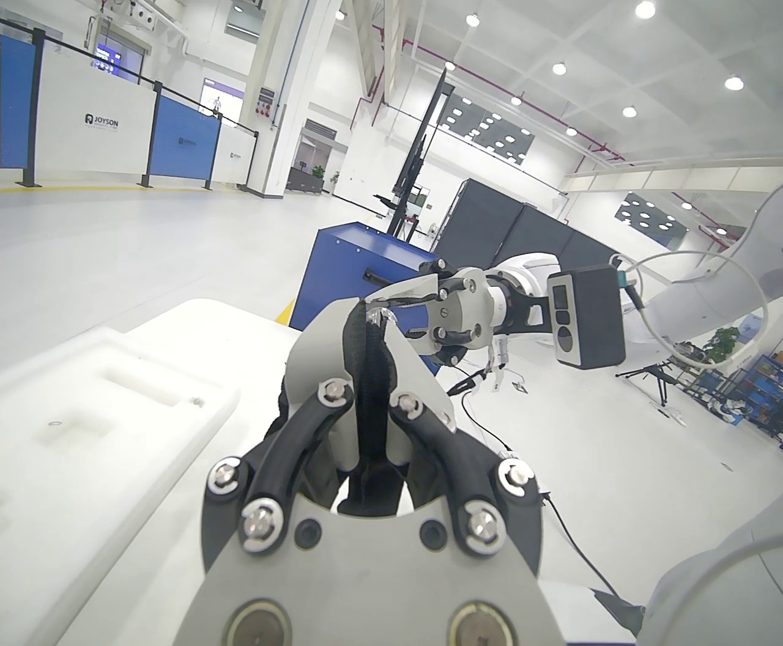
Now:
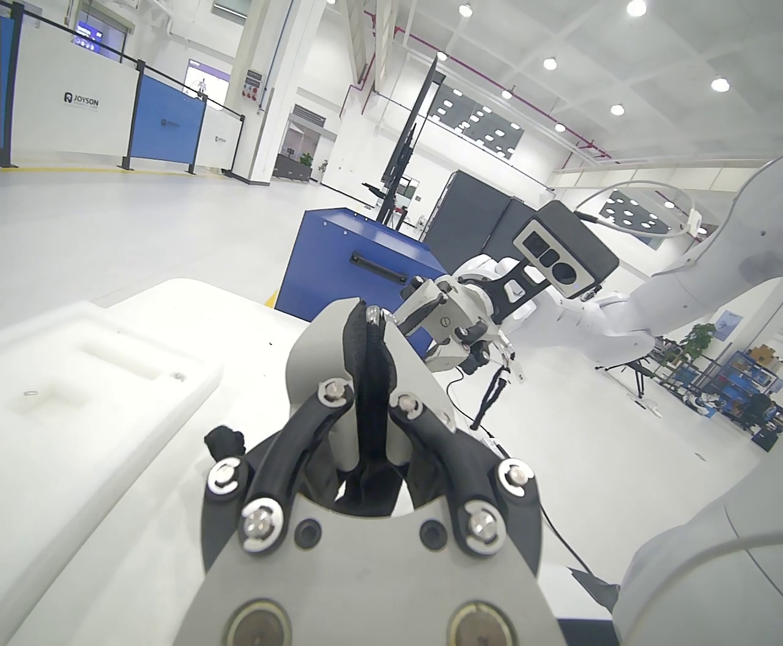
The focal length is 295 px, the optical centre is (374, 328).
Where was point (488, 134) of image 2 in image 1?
[498, 140]
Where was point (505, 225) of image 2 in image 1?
[518, 232]
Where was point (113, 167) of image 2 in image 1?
[133, 185]
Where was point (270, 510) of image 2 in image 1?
on the gripper
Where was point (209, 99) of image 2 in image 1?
[224, 117]
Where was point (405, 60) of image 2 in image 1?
[414, 71]
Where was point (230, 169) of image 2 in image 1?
[245, 183]
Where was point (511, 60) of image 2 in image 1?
[519, 67]
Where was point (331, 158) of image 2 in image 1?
[343, 169]
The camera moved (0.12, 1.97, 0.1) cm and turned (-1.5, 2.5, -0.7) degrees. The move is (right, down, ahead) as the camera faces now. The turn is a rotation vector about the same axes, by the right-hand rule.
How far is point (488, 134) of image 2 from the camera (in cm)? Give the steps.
In image 1: (498, 140)
Lens distortion: small
Without the rotation = (498, 140) rotated by (1.5, -2.5, 0.7) degrees = (487, 134)
Disparity in x = 487 − 488 = -1 px, too small to triangulate
Estimated depth ≈ 641.6 cm
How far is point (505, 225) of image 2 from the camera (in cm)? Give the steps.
In image 1: (518, 232)
Lens distortion: small
Without the rotation = (518, 232) rotated by (1.5, -2.5, 0.7) degrees = (505, 227)
Disparity in y = 227 − 225 = 2 px, too small to triangulate
Estimated depth ≈ 379.8 cm
